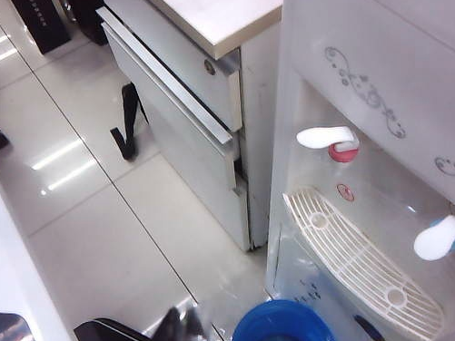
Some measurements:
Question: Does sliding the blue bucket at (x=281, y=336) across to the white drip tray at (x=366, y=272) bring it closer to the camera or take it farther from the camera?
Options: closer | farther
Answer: closer

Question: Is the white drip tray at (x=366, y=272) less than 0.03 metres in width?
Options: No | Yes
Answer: No

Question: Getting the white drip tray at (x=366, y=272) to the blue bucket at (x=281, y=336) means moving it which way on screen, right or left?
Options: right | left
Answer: left

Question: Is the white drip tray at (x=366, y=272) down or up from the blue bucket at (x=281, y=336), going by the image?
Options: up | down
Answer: up

